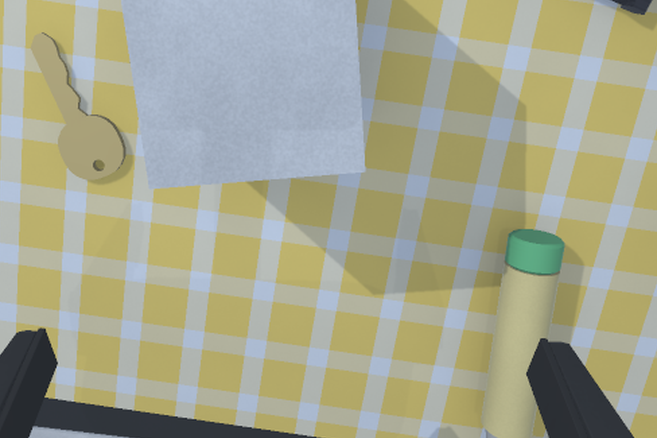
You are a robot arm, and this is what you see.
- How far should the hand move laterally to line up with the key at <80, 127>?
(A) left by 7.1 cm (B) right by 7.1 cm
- A
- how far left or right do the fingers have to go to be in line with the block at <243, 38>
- left by 1.1 cm
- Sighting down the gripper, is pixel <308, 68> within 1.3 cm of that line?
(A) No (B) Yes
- A
